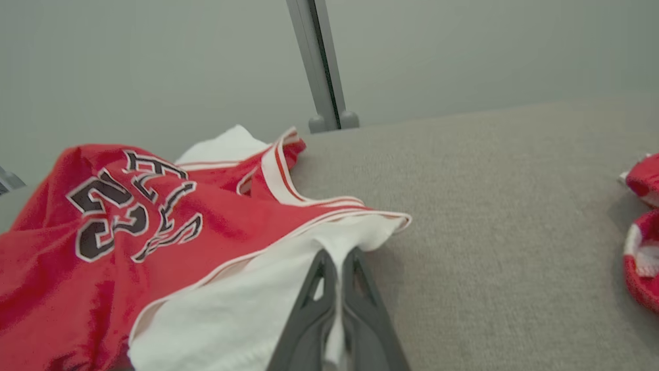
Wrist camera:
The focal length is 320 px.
Measured point to point, the surface at (x=566, y=55) and the surface at (x=206, y=218) are 67.8 cm apart.
The distance between the lens and the surface at (x=206, y=218) is 24.0 cm.
Between the surface at (x=383, y=197) and the surface at (x=566, y=106), the one that lies farther from the camera is the surface at (x=566, y=106).
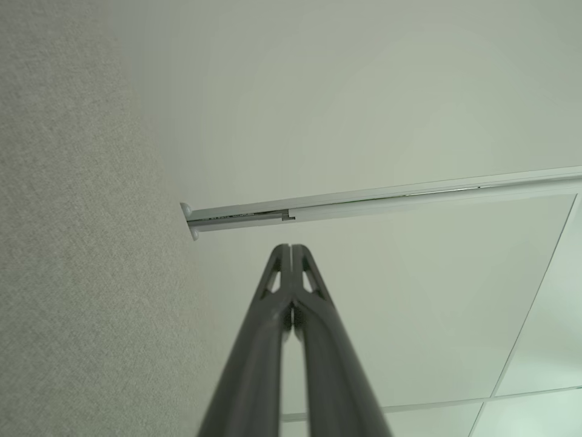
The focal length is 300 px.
Measured point to point, the surface at (x=60, y=264) and the surface at (x=569, y=269) are 113.8 cm apart.
The distance between the lens and the surface at (x=204, y=126) is 65.3 cm.
Between the surface at (x=60, y=264) and the surface at (x=377, y=115), the one that lies farther from the camera is the surface at (x=377, y=115).
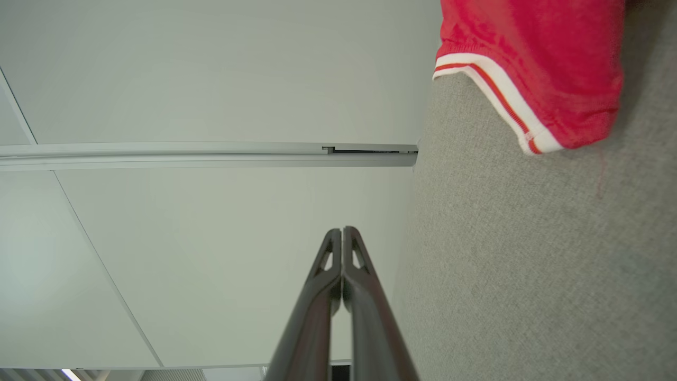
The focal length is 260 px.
Measured point to point, the surface at (x=532, y=357) and the surface at (x=588, y=300) are 6.2 cm apart.
The distance between the lens and the surface at (x=578, y=296) is 13.4 cm.
Between the surface at (x=588, y=300) and the surface at (x=532, y=357), the one that lies farther from the camera is the surface at (x=532, y=357).
